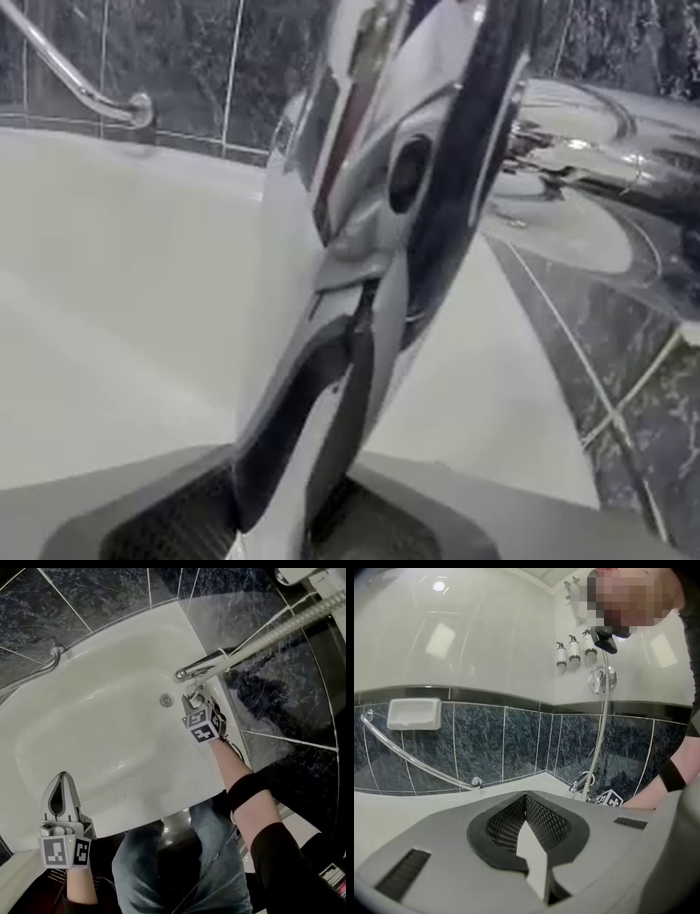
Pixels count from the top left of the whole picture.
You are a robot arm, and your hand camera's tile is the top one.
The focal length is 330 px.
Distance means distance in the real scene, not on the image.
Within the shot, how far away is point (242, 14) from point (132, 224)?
318 millimetres

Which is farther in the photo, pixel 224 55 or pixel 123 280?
pixel 123 280

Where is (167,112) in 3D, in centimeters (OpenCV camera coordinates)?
(-24.8, -24.0, 38.8)

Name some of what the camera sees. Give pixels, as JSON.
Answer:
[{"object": "shiny chrome tap fitting", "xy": [418, 103]}]

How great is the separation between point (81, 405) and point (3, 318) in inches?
10.52

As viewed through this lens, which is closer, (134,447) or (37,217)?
(134,447)

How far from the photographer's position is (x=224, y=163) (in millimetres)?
407

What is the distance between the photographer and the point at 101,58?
35.5 cm

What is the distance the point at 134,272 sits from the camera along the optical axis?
16.25 inches

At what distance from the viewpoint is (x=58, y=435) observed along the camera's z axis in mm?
321

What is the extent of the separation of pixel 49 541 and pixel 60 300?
592 millimetres

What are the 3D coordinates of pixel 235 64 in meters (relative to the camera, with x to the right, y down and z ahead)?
(-0.133, -0.272, 0.352)

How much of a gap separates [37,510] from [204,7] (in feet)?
1.629

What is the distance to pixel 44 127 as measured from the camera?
0.418 m

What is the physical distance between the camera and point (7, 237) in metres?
0.430

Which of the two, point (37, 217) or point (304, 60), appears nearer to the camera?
point (304, 60)

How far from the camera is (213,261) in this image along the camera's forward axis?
1.284 ft

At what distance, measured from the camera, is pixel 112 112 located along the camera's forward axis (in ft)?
1.108
